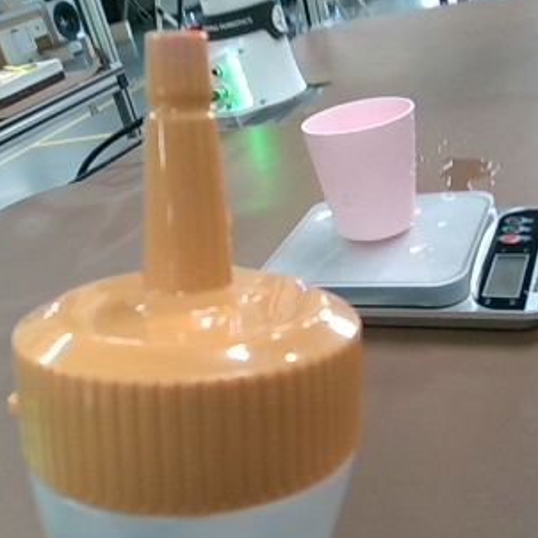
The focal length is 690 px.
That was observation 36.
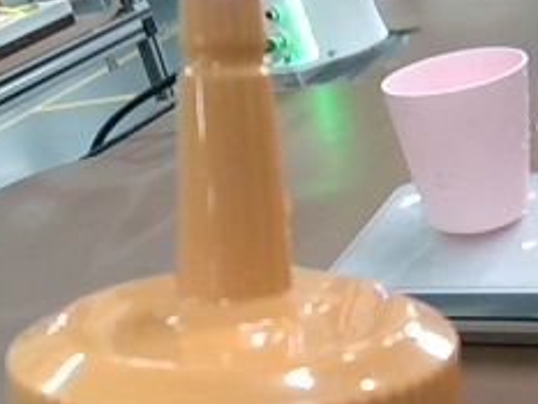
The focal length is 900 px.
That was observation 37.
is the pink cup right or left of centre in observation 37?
right
